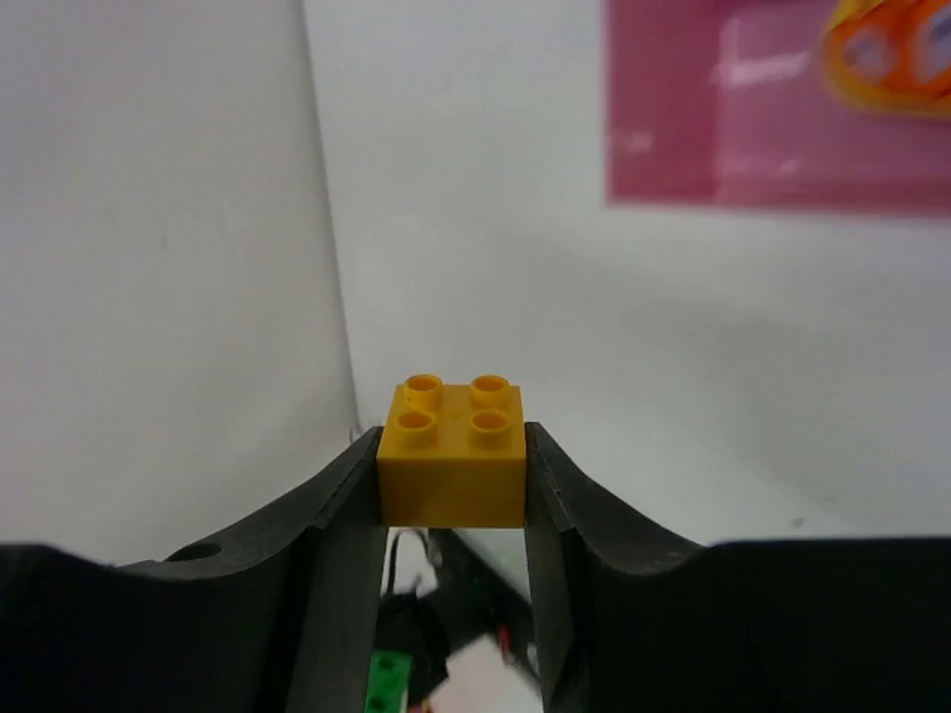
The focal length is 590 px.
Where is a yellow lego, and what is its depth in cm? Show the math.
Position in the image: (450, 456)
Opposite edges: (379, 450), (525, 450)
Size in pixels = 525 - 379 = 146 px
Physical size: about 3.0 cm
Distance from the camera = focal length * physical size / size in pixels = 590 * 3.0 / 146 = 12.1 cm
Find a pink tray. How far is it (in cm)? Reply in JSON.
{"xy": [724, 118], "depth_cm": 22.8}
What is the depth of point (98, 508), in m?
0.621
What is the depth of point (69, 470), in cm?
59.1
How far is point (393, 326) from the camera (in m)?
0.594
